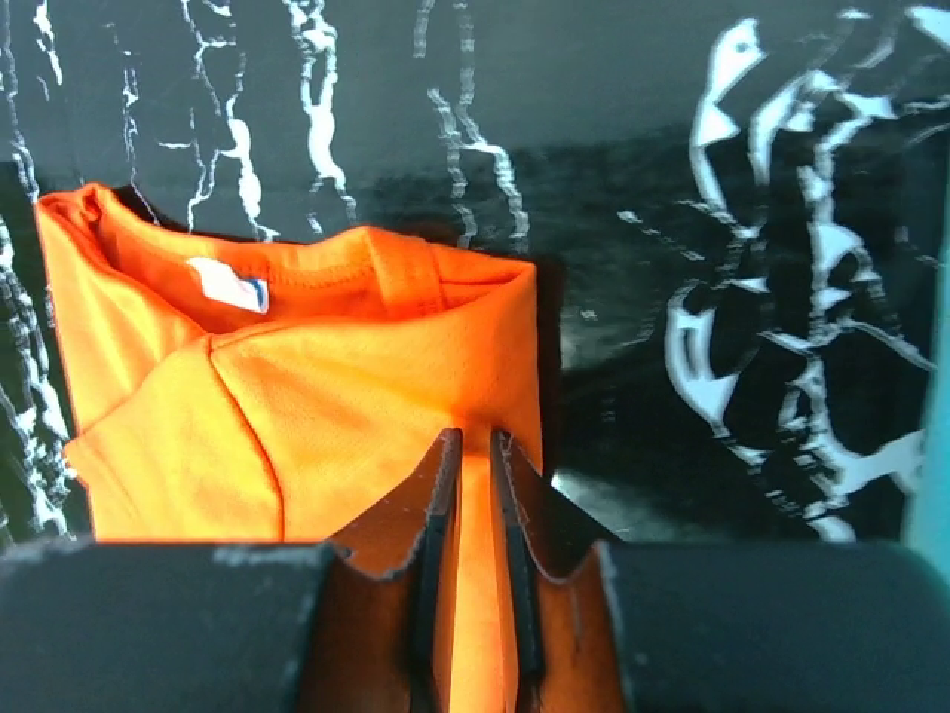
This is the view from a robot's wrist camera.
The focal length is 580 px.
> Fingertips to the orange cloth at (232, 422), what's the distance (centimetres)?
8.0
